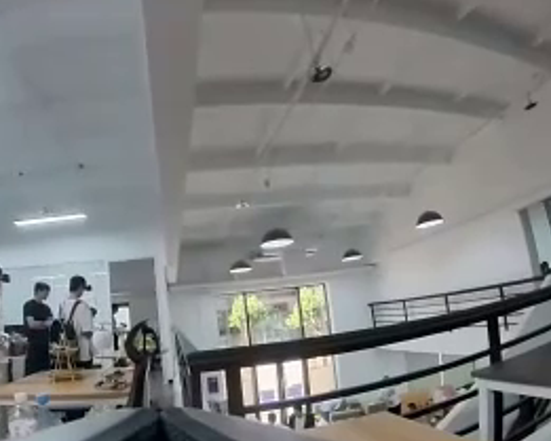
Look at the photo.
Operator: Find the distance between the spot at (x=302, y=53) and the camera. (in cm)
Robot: It's roughly 346.3 centimeters from the lens.
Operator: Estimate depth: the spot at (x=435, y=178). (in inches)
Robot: 271.8 inches, roughly.
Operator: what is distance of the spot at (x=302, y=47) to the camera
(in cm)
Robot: About 338.1 centimeters from the camera.
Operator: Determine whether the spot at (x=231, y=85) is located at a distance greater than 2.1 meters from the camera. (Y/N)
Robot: Y
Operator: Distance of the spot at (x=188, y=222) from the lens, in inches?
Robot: It's about 246.0 inches away.
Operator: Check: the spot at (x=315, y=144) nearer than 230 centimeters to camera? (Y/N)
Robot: N
